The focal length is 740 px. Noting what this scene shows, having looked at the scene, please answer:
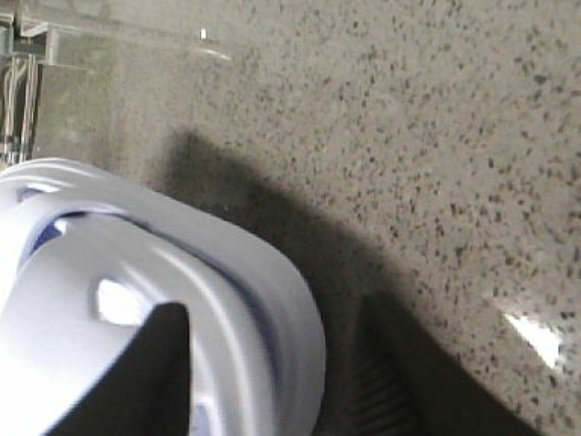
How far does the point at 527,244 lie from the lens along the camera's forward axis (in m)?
0.19

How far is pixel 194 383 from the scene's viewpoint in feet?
0.65

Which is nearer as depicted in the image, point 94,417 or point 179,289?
point 94,417

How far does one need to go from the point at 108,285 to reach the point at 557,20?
0.15 meters

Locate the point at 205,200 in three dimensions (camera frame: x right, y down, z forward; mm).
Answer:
(-43, -9, 371)

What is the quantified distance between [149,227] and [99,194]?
3.1 cm

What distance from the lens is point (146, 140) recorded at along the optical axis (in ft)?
1.54

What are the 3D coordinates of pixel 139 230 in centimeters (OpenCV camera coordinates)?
(-5.0, 0.4, 24.8)

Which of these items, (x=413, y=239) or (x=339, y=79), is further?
(x=339, y=79)

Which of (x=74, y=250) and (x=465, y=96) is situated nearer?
(x=465, y=96)

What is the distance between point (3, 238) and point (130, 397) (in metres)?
0.23

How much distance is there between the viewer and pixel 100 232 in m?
0.25

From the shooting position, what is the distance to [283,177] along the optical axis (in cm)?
30.1

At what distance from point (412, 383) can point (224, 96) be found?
29.0 cm

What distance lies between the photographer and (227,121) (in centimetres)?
35.6

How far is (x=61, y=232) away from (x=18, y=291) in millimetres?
25

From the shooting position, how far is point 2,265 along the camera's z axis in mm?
293

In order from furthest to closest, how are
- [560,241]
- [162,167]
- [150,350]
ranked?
1. [162,167]
2. [560,241]
3. [150,350]

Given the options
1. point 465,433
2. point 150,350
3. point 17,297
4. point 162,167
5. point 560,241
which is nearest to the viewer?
point 465,433

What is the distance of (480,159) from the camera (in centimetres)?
20.1

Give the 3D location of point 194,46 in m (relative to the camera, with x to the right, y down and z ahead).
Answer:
(-0.054, -0.096, 0.406)

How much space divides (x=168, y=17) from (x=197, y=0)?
51mm

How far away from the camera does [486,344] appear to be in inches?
7.71
